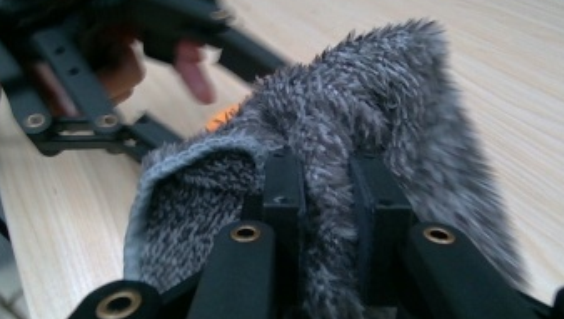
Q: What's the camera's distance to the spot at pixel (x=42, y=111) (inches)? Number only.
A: 4.9
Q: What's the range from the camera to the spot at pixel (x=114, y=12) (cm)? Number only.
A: 15.8
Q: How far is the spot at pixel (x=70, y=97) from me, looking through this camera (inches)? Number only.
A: 5.2
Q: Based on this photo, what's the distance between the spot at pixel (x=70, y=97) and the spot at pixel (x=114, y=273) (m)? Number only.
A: 0.123
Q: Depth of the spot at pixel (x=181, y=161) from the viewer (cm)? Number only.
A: 10.3
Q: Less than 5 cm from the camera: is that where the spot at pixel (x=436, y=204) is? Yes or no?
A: no
